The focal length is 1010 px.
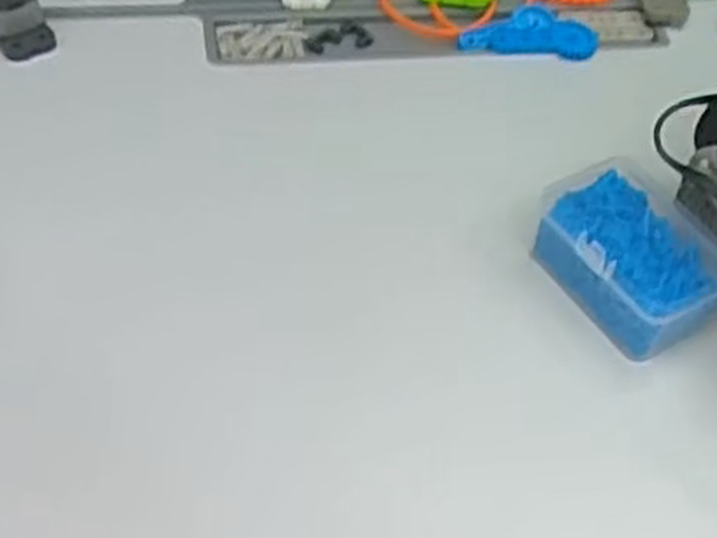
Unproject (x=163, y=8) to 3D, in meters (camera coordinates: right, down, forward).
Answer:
(-0.098, -0.131, 0.514)

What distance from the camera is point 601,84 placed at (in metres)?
0.49

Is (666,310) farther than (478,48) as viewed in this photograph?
No

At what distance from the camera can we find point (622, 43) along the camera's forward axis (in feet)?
1.71

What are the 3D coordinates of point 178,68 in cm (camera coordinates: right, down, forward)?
(-8.6, -9.6, 49.1)

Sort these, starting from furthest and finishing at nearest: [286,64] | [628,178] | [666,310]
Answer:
1. [286,64]
2. [628,178]
3. [666,310]

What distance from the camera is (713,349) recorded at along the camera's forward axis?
0.40 metres

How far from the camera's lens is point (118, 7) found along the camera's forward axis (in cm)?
51.3

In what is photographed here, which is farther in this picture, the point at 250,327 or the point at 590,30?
the point at 590,30

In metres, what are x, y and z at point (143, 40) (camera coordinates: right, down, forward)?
(-0.104, -0.111, 0.499)

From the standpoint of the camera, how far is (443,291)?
0.43 meters

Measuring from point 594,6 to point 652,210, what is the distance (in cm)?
17.7

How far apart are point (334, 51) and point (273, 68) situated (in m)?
0.03

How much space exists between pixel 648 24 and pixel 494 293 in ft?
0.67

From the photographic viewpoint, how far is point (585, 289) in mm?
398

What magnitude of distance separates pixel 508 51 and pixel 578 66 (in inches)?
1.45

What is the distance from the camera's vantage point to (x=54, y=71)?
0.48 metres

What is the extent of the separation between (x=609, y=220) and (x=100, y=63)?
0.25 meters

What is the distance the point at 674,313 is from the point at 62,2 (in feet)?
1.09

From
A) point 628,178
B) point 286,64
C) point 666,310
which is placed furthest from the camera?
point 286,64

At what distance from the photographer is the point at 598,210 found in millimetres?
401

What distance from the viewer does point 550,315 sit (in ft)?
1.35
